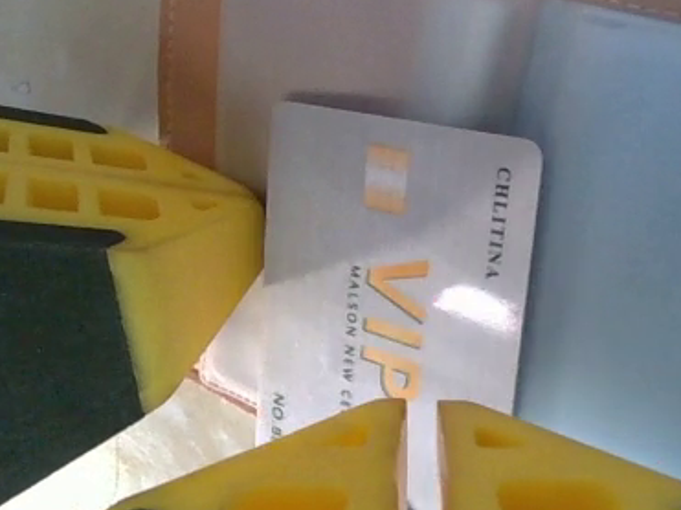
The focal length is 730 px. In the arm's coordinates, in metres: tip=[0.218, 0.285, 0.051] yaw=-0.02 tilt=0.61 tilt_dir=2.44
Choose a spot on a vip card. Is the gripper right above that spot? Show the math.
Vip card: pixel (401, 248)
Going straight down, the gripper lands at: (501, 369)
Gap right in the picture ≈ -0.018 m
Gap up in the picture ≈ 0.019 m
Picture right, in the arm's axes = (cos(yaw), sin(yaw)) = (cos(-0.02), sin(-0.02)) = (1.000, -0.020)
Picture up, in the arm's axes = (-sin(yaw), cos(yaw)) = (0.020, 1.000)
Move = gap right * picture right + gap up * picture up = -0.018 * (1.000, -0.020) + 0.019 * (0.020, 1.000) = (-0.018, 0.019) m
Goal = tip + move = (0.218, 0.285) + (-0.018, 0.019) = (0.200, 0.304) m
Distance to move = sqrt((-0.018)^2 + 0.019^2) = 0.026 m
Lined up (within 0.02 m)? 0.026 >= 0.02, so no
